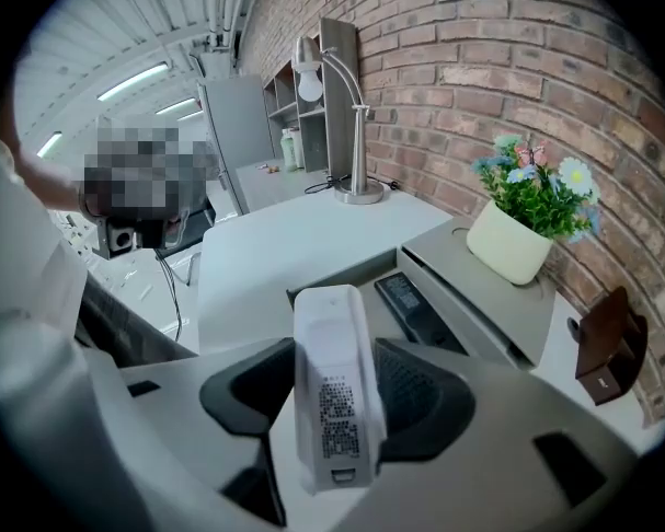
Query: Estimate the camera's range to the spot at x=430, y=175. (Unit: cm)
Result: The camera is 38.7 cm from the spot at x=430, y=175.
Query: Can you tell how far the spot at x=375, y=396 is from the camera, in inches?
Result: About 3.2 in.
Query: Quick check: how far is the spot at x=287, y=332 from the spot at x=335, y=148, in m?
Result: Best guess: 0.603 m.
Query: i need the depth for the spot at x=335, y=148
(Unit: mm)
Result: 518 mm from the camera.
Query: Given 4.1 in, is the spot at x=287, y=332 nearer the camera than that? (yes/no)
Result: no
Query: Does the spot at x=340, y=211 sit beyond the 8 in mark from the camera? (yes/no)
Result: yes
